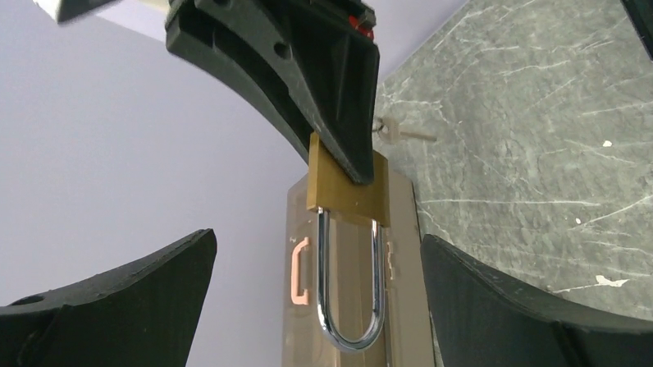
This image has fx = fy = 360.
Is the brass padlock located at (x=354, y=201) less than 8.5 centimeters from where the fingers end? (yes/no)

Yes

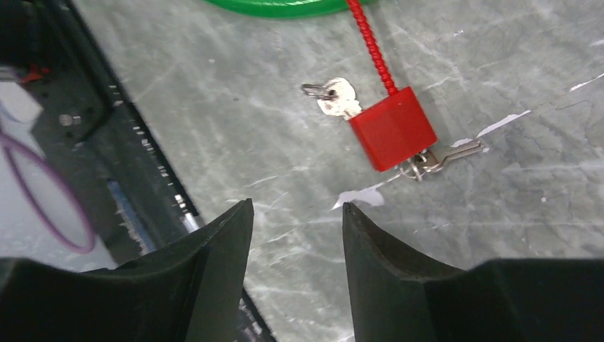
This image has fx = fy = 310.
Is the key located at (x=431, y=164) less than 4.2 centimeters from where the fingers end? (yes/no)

No

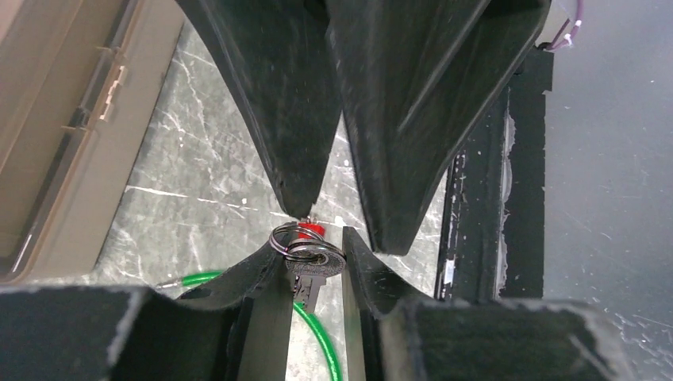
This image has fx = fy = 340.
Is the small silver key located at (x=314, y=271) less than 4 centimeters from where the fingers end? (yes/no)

Yes

